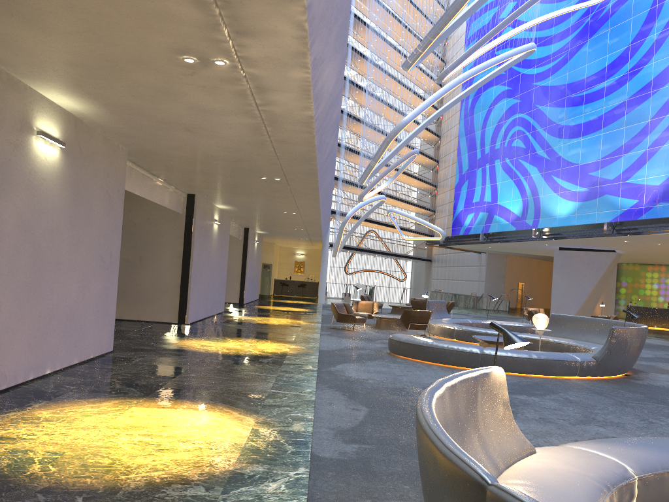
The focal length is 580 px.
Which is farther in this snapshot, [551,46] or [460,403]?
[551,46]

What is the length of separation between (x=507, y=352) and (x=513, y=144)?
27271 millimetres

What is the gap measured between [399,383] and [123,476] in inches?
204

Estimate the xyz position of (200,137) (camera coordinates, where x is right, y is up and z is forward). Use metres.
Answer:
(-1.99, 1.98, 8.59)

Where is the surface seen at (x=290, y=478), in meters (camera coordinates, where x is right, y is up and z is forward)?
(-0.33, -1.57, 4.38)

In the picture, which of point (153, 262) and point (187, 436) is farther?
point (153, 262)

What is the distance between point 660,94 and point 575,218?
22.5 ft

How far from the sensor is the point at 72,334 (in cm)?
816

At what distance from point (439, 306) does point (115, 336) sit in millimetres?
10678

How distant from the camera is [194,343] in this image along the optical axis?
11.6m

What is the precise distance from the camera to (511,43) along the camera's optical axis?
35.9 metres

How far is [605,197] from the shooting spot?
27590mm

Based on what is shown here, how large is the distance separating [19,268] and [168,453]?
130 inches

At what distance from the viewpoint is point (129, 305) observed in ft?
49.9

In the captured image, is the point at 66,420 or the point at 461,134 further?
the point at 461,134

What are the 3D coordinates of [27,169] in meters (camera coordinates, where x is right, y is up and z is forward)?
(-3.53, 1.16, 6.65)

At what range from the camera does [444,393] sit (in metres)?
3.12

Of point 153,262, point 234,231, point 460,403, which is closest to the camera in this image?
point 460,403

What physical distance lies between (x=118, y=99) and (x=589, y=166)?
26.8m

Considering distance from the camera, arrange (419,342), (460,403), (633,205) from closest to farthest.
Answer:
(460,403)
(419,342)
(633,205)

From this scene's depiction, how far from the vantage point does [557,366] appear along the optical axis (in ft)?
33.8

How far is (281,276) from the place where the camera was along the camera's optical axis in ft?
141

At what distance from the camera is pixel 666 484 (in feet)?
13.3
